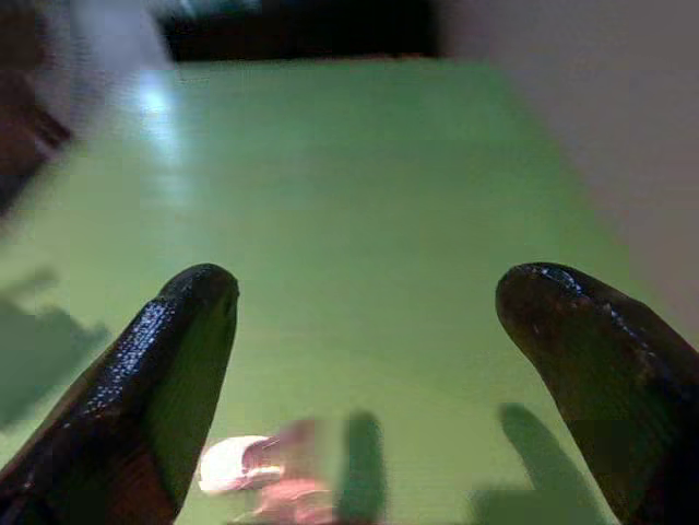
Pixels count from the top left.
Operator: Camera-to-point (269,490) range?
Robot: 19.9 cm
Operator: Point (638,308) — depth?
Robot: 7.2 cm
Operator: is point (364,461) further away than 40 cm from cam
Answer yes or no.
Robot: no
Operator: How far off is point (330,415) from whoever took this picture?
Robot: 22.6 cm
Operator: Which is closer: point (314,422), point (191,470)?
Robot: point (191,470)
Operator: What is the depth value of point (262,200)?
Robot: 36.9 cm
